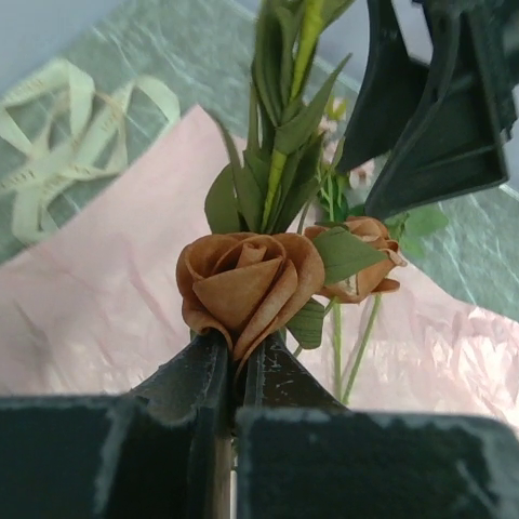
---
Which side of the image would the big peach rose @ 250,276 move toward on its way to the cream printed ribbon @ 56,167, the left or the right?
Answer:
Left.
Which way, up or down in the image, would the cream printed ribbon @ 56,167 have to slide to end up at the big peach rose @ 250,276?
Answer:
Down.
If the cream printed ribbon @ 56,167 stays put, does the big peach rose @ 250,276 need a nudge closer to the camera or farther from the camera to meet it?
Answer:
Farther.
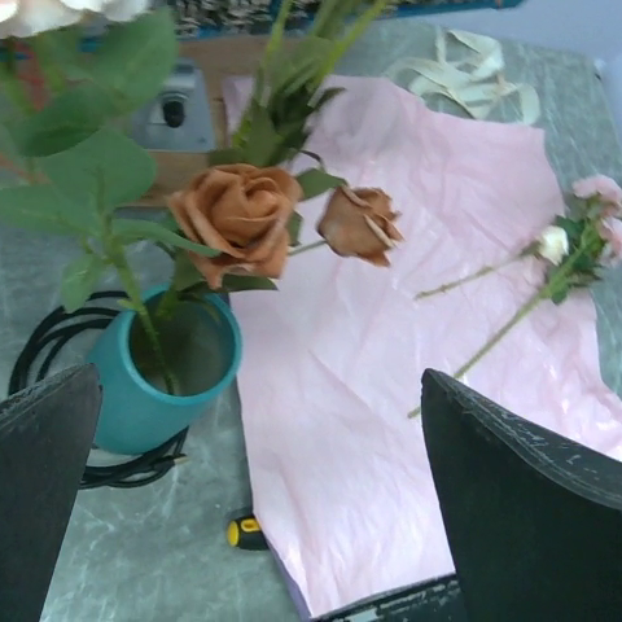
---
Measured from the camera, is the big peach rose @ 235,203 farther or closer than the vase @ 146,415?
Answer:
Closer.
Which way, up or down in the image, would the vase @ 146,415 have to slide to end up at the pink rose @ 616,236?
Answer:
Up.
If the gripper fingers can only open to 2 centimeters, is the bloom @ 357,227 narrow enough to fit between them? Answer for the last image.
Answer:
No.
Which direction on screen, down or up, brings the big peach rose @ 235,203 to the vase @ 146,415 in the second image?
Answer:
Down.
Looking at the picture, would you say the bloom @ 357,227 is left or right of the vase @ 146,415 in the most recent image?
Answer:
Right.
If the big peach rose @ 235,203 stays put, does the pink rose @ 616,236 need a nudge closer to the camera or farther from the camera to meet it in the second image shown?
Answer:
Closer.
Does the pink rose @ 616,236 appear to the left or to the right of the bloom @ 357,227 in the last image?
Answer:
Right.
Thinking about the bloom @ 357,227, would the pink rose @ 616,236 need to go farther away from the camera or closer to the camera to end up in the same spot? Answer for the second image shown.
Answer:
Closer.
